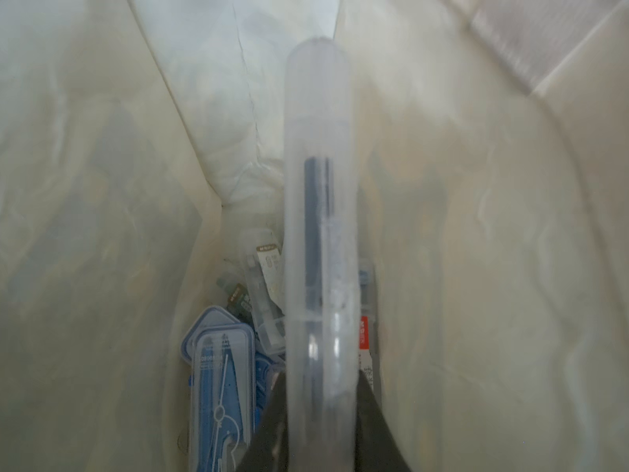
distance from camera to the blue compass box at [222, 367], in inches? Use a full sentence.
Along the camera's viewing axis, the blue compass box at [222, 367] is 8.7 in out.
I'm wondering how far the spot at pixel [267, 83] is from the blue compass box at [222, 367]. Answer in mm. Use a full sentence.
Going straight from the blue compass box at [222, 367] to the spot at pixel [267, 83] covers 220 mm.
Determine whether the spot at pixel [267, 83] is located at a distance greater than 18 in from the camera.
Nope
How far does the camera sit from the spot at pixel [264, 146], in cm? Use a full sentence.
The z-distance from the camera to the spot at pixel [264, 146] is 27.7 cm.
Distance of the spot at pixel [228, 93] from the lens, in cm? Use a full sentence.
From where the picture was taken, the spot at pixel [228, 93] is about 21.9 cm away.
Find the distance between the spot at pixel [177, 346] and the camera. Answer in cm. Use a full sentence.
In this image, the depth of the spot at pixel [177, 346] is roughly 24.1 cm.
